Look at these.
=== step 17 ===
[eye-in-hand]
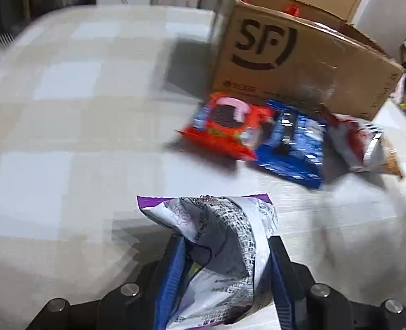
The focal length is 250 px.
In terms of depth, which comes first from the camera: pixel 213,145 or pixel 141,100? Pixel 213,145.
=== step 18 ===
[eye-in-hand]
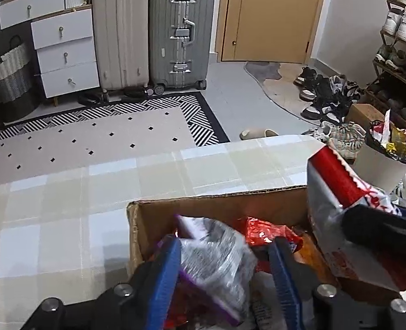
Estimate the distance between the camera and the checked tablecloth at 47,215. About 32.4 cm.
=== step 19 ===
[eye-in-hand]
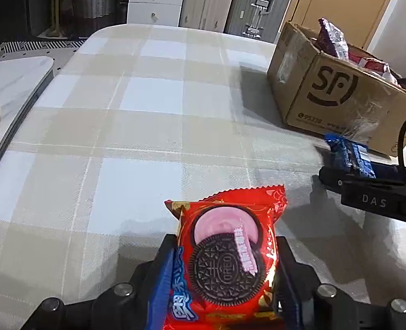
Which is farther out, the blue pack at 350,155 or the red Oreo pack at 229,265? The blue pack.
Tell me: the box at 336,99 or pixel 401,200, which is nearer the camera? Pixel 401,200.
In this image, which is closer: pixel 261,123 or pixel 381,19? Pixel 261,123.
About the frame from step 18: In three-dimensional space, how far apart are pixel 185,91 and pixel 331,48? About 165.6 cm.
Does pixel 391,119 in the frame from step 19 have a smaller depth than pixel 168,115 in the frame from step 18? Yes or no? Yes.
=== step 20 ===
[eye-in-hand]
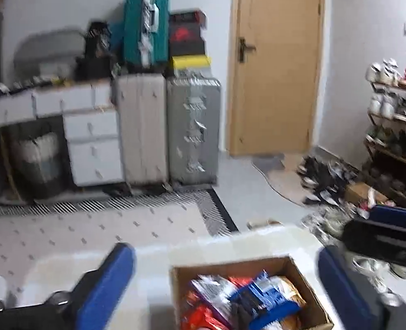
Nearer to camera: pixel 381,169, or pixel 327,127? Pixel 381,169.
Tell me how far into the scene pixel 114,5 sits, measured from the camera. About 172.4 cm.
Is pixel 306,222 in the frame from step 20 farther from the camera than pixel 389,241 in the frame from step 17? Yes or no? Yes.
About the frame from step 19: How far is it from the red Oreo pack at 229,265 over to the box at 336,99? About 23.7 cm.
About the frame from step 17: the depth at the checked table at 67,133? About 22.4 cm.
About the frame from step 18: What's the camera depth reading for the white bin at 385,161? About 80.5 cm.
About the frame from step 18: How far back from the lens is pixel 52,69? About 130.6 cm.
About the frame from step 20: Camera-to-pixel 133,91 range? About 156.3 cm.
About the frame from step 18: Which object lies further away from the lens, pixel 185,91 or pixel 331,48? Pixel 331,48.
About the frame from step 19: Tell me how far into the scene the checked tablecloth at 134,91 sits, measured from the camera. About 29.5 cm.
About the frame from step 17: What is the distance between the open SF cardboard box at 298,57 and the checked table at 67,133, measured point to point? About 23.4 cm.
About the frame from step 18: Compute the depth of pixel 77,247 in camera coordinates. About 29.1 cm.
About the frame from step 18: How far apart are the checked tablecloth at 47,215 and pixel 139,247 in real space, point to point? About 20.9 cm.
